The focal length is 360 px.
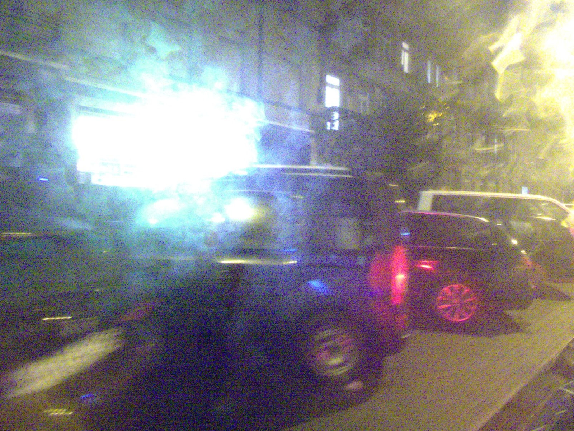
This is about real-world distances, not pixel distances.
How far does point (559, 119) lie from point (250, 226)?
50.2 m

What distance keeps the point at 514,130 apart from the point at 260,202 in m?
35.2

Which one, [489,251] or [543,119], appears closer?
[489,251]

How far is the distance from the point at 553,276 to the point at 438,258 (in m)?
3.23

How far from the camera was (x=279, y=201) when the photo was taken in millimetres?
3474

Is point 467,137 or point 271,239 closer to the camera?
point 271,239

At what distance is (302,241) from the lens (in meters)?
3.08

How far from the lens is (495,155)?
1048 inches

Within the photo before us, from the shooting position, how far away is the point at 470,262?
477cm

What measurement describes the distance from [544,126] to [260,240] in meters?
44.6

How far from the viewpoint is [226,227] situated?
3320 millimetres

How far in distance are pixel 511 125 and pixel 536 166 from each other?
4.46m

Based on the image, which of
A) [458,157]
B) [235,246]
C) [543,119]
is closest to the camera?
[235,246]

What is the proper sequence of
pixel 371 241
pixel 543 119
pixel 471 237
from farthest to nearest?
pixel 543 119 → pixel 471 237 → pixel 371 241

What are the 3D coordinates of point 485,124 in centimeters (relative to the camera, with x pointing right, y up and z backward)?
(1537, 679, -2766)

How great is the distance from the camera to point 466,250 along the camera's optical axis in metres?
4.78

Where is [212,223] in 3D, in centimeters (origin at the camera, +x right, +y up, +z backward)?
(-69, -7, -331)

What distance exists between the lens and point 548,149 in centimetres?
3924

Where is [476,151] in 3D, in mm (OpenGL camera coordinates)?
(14283, 4655, -26949)

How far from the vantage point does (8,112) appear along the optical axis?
38.8 ft

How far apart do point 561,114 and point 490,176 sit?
70.4 ft

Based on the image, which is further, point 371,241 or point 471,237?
point 471,237

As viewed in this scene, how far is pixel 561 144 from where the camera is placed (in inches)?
1525
